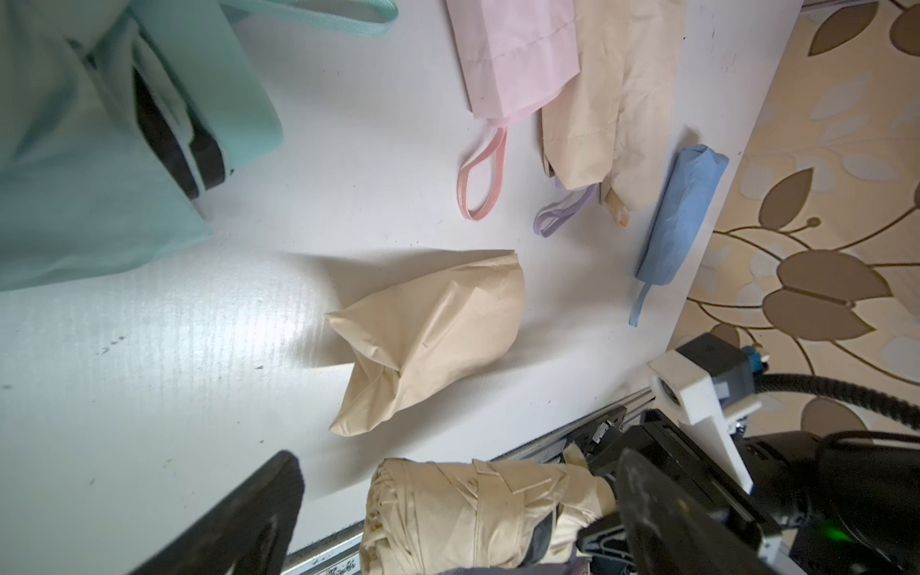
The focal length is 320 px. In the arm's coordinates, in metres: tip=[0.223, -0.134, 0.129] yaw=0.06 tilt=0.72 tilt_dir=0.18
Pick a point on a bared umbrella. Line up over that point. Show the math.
Bared umbrella: pixel (478, 512)
Going straight down, the gripper lands at: (325, 324)
Offset right in the picture ≈ 0.045 m
Offset up in the picture ≈ -0.101 m
Picture right, in the arm's axes = (cos(yaw), sin(yaw)) = (cos(0.06), sin(0.06)) = (0.998, 0.060)
Picture up, in the arm's axes = (-sin(yaw), cos(yaw)) = (-0.060, 0.998)
Move = offset right * picture right + offset up * picture up = 0.045 * (0.998, 0.060) + (-0.101) * (-0.060, 0.998) = (0.051, -0.098) m
New position = tip + move = (0.223, -0.134) + (0.051, -0.098) = (0.274, -0.232) m
Distance to move = sqrt(0.051^2 + (-0.098)^2) = 0.110 m
Already lined up (within 0.02 m)? 0.110 >= 0.02, so no
